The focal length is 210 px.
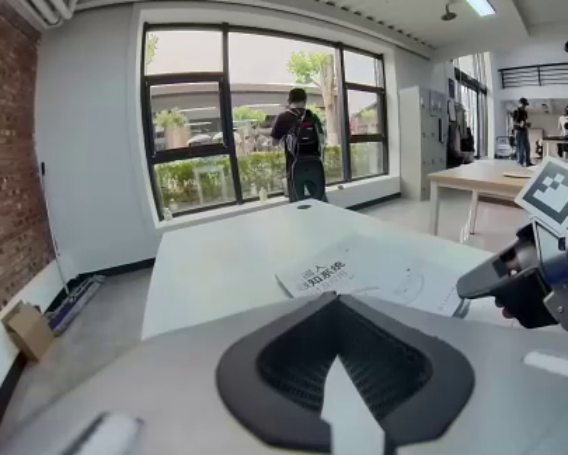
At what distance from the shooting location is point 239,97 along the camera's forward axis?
2300 millimetres

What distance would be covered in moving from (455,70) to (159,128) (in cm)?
637.4

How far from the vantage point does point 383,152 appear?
3338 millimetres

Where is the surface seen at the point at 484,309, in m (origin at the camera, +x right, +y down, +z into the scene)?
(0.257, 0.125, 0.201)

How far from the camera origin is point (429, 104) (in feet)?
8.220

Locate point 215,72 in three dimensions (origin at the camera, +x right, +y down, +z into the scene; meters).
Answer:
(-0.888, -1.744, 2.081)

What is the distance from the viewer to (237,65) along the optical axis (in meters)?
2.157

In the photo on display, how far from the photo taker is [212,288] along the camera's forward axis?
39.2 cm

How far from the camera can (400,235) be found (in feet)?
1.514

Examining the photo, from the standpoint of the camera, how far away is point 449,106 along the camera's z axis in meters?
2.970

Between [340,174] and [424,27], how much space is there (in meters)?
2.925

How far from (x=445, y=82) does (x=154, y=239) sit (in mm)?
5911

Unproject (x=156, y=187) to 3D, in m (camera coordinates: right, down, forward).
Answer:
(-1.451, -0.403, 2.280)

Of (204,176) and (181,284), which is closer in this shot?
(181,284)

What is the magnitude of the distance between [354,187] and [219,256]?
2.771 m

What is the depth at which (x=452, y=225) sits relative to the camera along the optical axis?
2062 mm

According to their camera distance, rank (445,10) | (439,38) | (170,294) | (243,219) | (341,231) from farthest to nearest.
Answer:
(439,38)
(445,10)
(243,219)
(341,231)
(170,294)

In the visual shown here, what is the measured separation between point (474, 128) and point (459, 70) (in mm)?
1876

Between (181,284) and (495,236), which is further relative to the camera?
(495,236)

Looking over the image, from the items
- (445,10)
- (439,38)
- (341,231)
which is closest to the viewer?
(341,231)

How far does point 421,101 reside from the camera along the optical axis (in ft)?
7.961

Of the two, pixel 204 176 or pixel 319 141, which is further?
pixel 204 176

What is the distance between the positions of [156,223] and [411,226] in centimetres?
290.7
